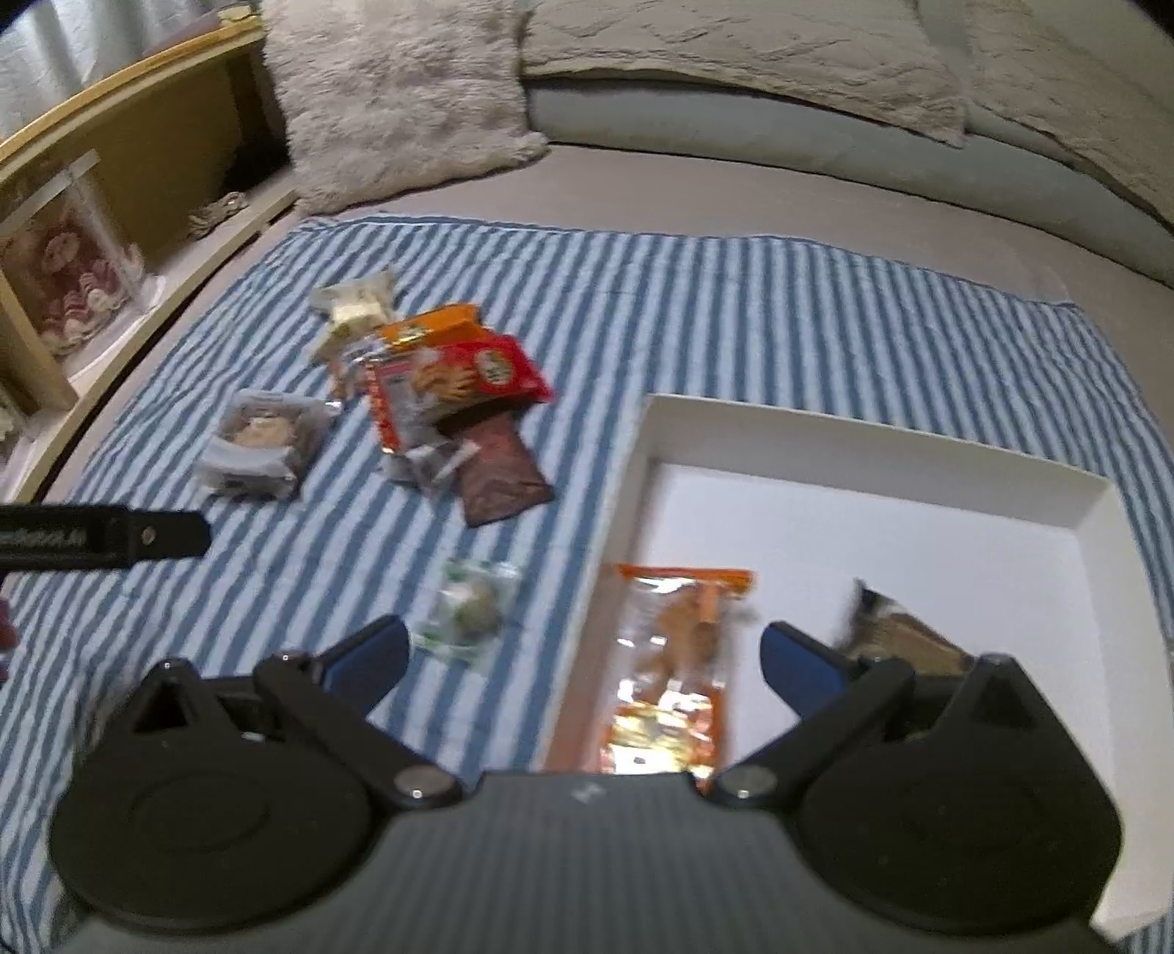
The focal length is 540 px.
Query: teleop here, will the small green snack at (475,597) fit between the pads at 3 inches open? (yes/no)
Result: Yes.
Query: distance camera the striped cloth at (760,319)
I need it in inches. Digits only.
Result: 16.0
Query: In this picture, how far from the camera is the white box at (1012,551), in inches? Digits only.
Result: 10.4
